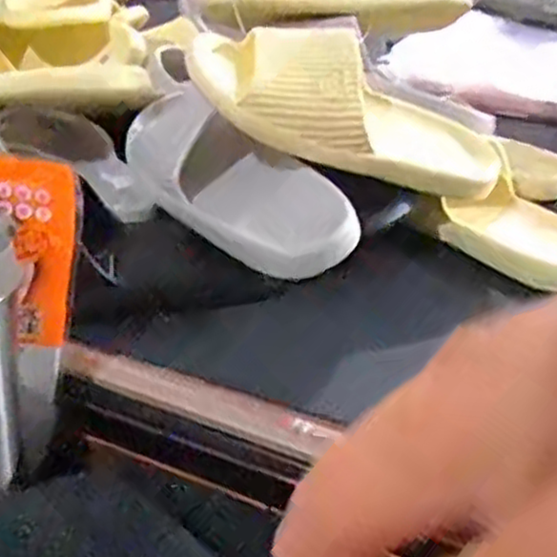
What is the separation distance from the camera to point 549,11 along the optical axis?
1243 millimetres

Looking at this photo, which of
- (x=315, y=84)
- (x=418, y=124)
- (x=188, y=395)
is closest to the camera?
(x=188, y=395)

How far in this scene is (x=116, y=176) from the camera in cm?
64.6

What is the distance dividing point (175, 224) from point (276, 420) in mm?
200

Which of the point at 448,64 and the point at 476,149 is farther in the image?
the point at 448,64

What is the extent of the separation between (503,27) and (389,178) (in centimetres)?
83.1

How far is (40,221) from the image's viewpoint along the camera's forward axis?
0.424 meters

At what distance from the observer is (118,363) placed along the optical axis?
457 mm

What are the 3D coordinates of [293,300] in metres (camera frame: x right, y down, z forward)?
(0.010, 0.016, 0.525)

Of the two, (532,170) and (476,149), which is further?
(532,170)

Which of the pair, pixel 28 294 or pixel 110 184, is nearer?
pixel 28 294

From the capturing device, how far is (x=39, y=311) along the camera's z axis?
44.7 centimetres

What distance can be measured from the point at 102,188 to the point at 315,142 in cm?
22.0

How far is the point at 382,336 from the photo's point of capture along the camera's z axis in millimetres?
516

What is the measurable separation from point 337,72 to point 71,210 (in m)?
0.204

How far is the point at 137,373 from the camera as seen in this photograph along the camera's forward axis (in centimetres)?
45.2

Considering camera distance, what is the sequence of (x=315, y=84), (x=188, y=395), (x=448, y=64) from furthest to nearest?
(x=448, y=64)
(x=315, y=84)
(x=188, y=395)

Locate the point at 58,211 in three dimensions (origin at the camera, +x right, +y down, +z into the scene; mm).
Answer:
(-124, -38, 422)

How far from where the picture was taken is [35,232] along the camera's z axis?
42.7 centimetres

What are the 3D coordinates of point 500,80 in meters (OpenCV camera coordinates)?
(0.399, -0.356, 1.329)

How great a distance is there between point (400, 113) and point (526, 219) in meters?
0.136

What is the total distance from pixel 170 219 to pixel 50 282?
0.143 m

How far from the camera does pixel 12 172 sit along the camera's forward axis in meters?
0.410
